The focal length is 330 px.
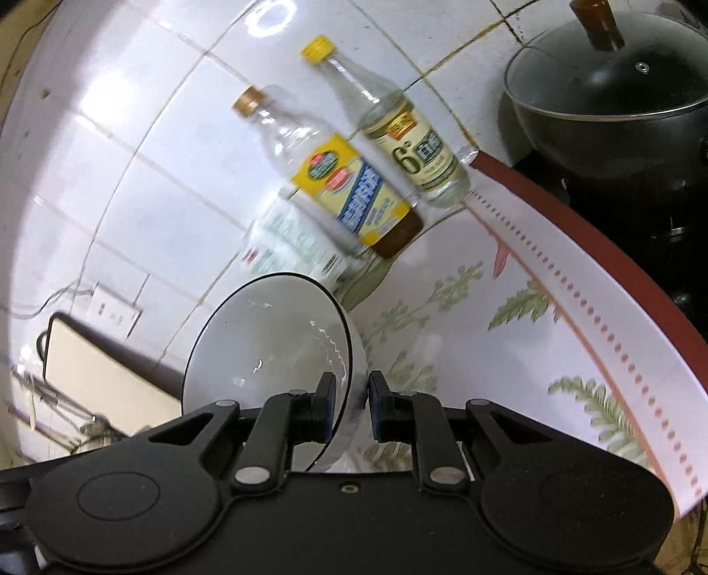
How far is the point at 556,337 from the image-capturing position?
0.673 ft

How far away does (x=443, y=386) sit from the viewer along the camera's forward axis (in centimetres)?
25.9

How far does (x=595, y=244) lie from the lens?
0.207 m

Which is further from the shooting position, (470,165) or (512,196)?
(470,165)

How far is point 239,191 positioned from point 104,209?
0.206 metres

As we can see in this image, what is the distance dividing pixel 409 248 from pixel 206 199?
265 mm

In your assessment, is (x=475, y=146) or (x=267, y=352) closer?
(x=267, y=352)

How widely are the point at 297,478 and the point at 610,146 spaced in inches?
10.76

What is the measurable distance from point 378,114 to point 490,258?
183 mm

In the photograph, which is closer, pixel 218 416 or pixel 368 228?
pixel 218 416

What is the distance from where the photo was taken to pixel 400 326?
331mm

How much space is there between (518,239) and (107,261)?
0.544m

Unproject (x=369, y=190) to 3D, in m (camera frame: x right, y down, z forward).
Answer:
(0.022, -0.127, 0.349)

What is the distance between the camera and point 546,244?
0.246 meters

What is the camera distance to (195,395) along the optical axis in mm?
169

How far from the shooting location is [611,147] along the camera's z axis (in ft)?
0.538

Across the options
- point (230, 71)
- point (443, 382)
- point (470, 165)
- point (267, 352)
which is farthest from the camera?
point (470, 165)

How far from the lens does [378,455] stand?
0.873ft

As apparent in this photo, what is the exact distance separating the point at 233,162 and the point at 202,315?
0.845 ft

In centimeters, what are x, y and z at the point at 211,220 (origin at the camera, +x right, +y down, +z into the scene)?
(-18.4, -11.3, 40.6)

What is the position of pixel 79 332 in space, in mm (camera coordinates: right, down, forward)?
(-510, 50, 470)

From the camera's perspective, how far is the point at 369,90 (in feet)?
0.944

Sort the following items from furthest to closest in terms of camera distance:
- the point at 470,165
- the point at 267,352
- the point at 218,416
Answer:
1. the point at 470,165
2. the point at 267,352
3. the point at 218,416
